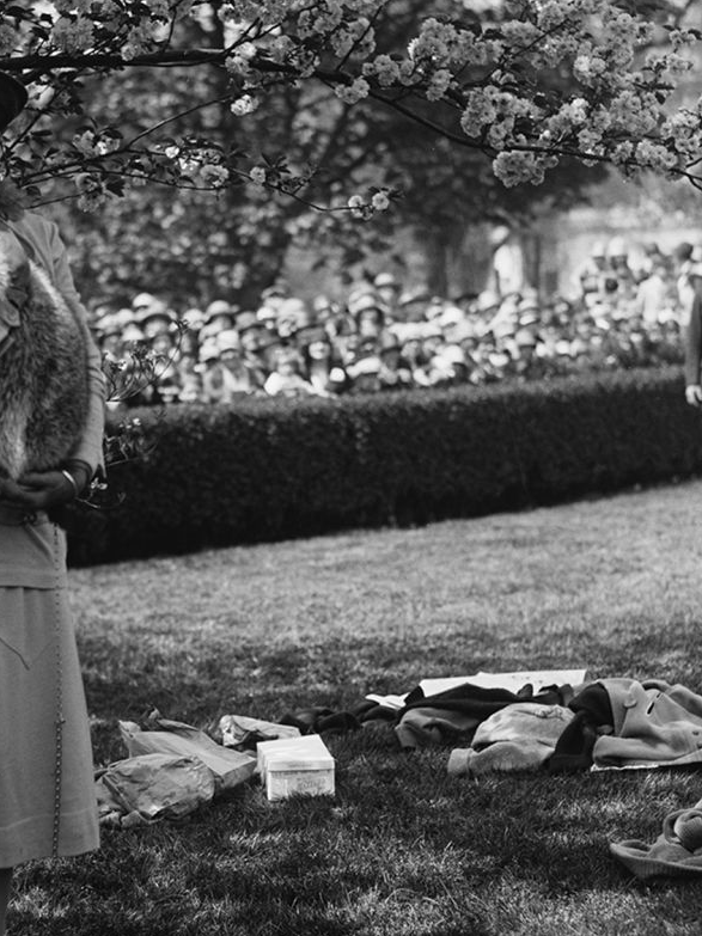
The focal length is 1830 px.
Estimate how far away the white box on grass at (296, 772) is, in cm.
566.0
